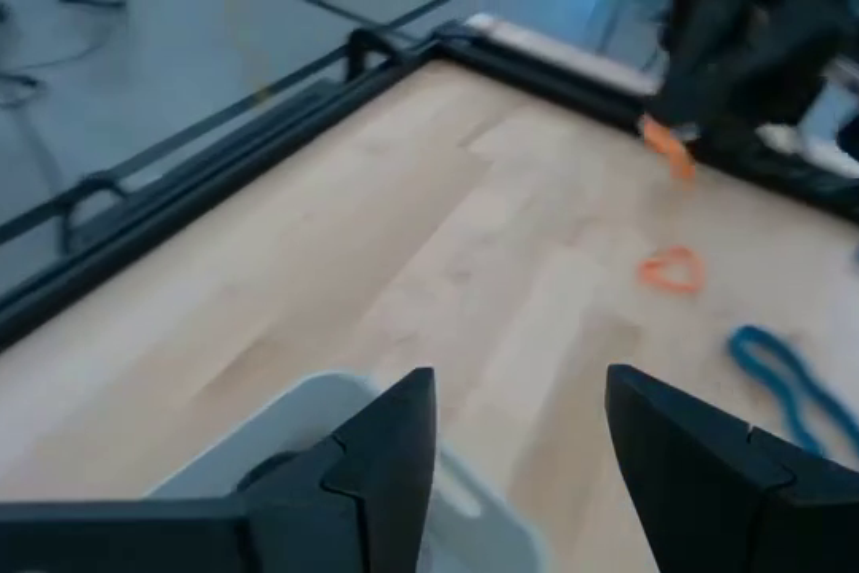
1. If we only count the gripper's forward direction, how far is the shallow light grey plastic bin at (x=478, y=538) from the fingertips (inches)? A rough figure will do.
Roughly 3 in
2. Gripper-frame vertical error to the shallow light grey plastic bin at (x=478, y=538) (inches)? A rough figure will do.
Down: 5 in
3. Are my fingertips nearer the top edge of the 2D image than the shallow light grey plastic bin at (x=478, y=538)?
Yes
